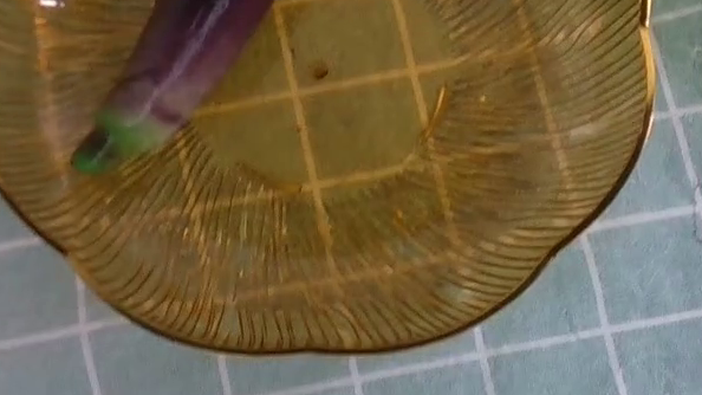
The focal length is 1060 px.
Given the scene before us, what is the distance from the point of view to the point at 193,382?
39.3cm

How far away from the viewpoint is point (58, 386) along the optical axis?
39.5 centimetres

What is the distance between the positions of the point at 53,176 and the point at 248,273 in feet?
0.26

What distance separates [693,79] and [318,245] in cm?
16.1

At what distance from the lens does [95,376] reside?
15.55 inches

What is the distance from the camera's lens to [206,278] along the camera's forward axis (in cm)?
39.9

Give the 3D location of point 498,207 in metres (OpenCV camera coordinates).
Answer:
(0.056, 0.004, 0.405)

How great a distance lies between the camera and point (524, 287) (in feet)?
1.18

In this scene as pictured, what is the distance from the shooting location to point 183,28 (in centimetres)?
39.3

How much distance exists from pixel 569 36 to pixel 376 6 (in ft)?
0.26

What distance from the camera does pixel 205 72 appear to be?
1.304ft

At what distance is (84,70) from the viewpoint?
0.42 m

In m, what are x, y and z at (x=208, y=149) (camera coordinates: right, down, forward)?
(-0.055, -0.018, 0.420)

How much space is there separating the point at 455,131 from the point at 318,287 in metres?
0.08

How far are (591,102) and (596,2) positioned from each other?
0.04m

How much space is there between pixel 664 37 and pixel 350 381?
0.605 ft

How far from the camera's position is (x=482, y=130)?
0.42 meters

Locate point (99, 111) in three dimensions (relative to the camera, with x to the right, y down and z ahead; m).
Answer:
(-0.091, -0.031, 0.394)
